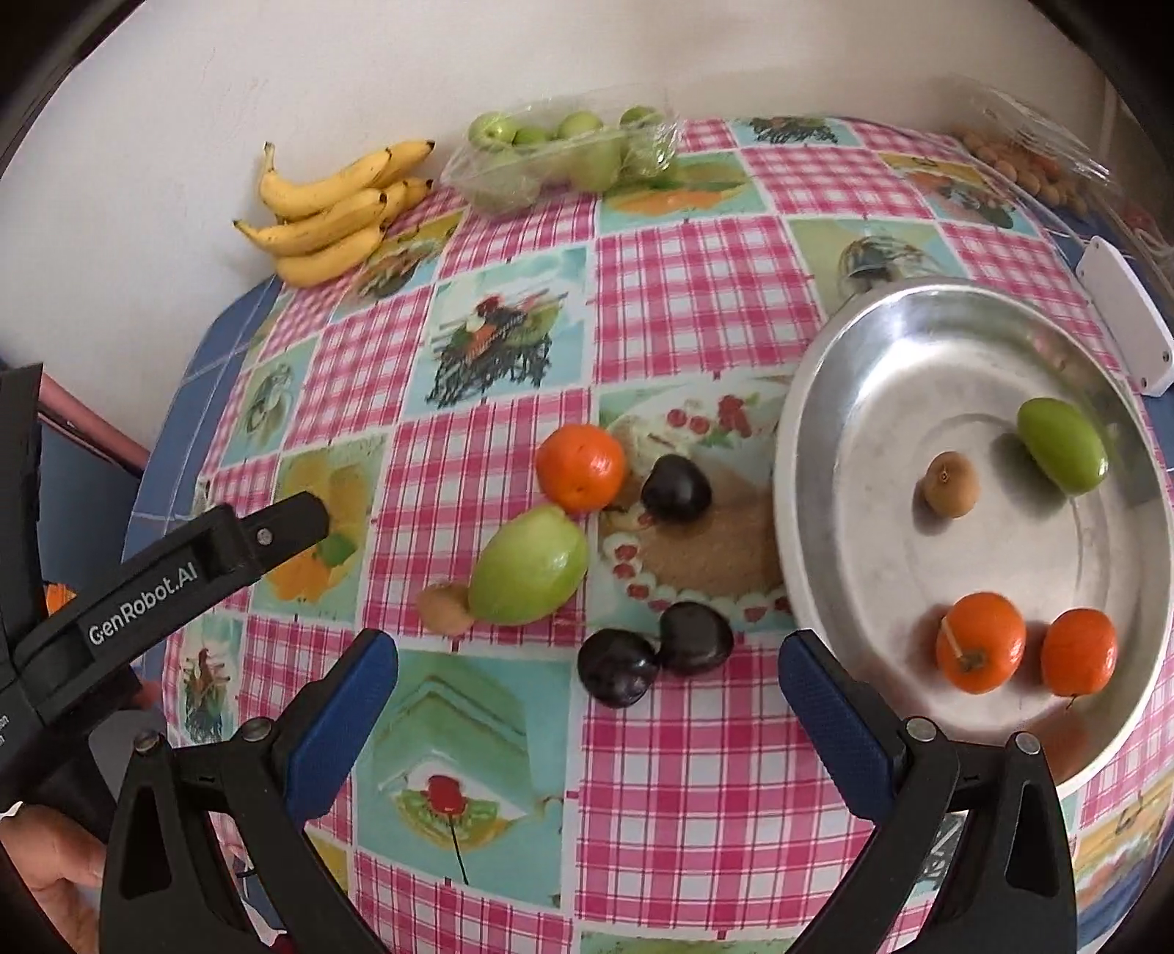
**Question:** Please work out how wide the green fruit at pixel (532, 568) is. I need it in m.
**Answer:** 0.036 meters

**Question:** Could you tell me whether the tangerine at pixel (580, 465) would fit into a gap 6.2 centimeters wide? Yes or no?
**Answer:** yes

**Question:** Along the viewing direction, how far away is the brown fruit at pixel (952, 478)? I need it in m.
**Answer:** 0.131 meters

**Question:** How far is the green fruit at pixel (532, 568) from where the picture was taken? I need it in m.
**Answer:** 0.160 meters

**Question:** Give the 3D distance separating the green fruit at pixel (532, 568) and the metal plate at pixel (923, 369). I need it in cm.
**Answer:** 20.4 centimeters

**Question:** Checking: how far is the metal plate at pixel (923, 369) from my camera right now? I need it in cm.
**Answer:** 16.7 centimeters

